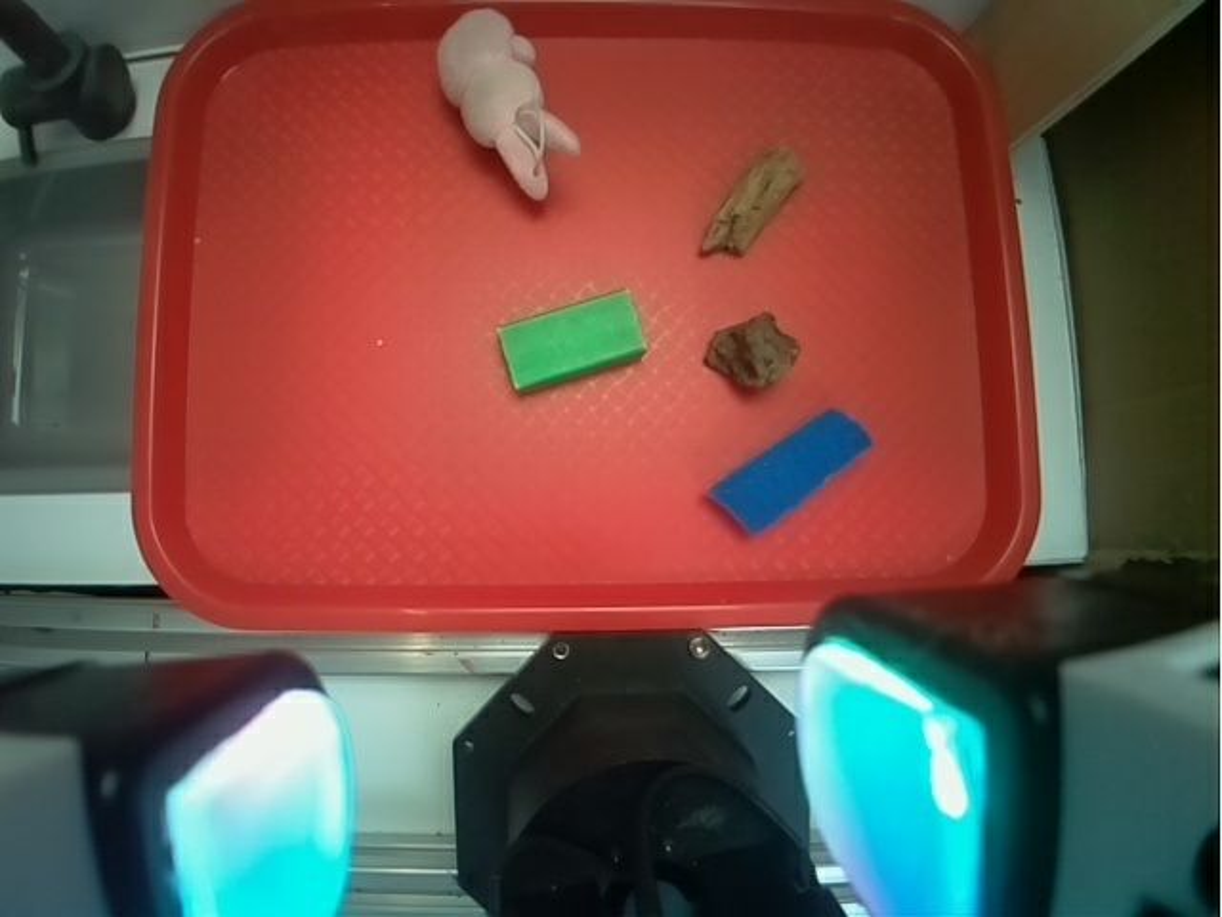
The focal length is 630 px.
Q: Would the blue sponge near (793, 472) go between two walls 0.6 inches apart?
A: no
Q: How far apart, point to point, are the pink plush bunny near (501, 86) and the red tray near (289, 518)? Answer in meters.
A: 0.221 meters
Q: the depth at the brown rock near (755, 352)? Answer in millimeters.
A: 275 millimeters
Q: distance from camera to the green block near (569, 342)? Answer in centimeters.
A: 29.1 centimeters
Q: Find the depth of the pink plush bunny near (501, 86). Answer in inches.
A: 11.0 inches
